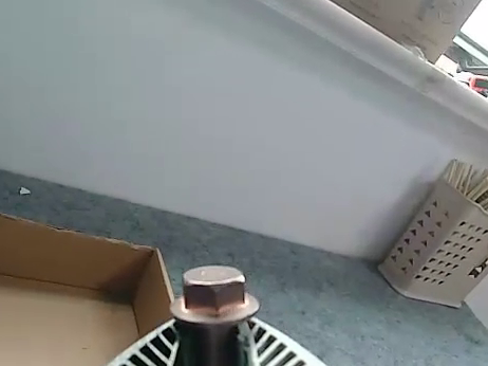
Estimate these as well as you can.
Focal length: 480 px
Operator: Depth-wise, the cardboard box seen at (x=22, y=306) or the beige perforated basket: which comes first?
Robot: cardboard box
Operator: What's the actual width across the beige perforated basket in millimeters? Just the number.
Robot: 125
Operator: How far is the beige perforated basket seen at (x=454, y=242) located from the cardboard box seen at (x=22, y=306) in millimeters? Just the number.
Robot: 519
